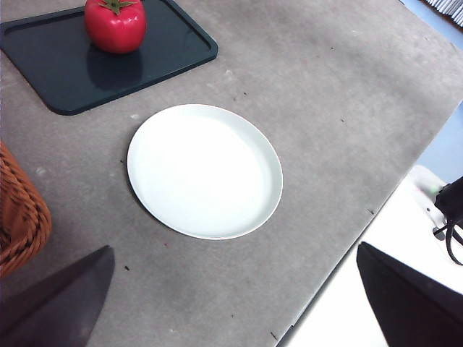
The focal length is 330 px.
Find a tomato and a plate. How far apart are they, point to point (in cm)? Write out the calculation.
Tomato: pixel (114, 23), depth ≈ 41.4 cm
Plate: pixel (205, 170), depth ≈ 40.4 cm
Difference across the image ≈ 21.7 cm
Depth difference = 41.4 - 40.4 = 1.0 cm
Straight-line distance = √(difference across the image² + depth difference²) = √(21.7² + 1.0²) = 21.7 cm
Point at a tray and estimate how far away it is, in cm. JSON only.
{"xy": [76, 77], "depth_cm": 41.3}
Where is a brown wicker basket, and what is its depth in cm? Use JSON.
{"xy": [24, 212], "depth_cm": 26.3}
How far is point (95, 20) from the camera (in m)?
0.412
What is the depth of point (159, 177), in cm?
37.8
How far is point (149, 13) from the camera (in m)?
0.525
